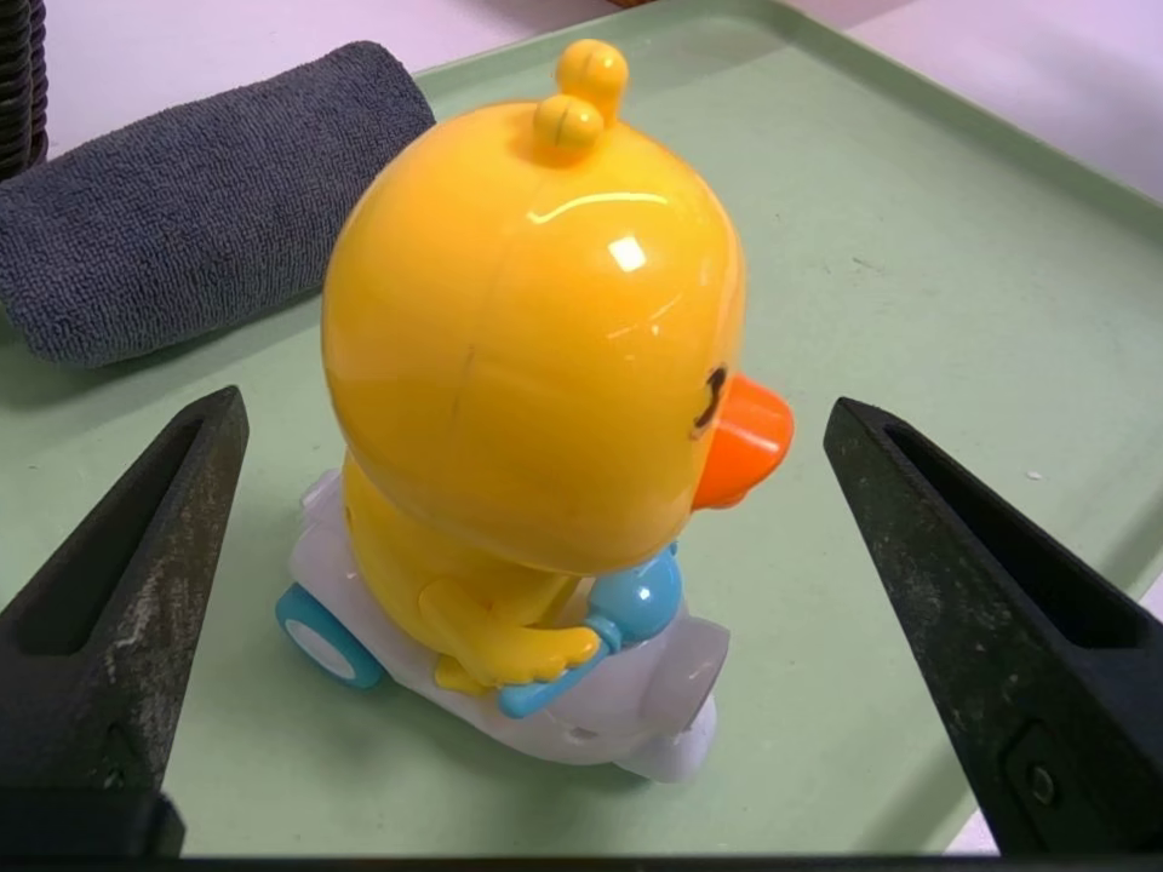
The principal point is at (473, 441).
From the gripper camera's point of view, where exactly is the duck? Please answer with x, y, z in metres using the axes x right, y down, z forward.
=> (0.008, -0.003, 0.080)
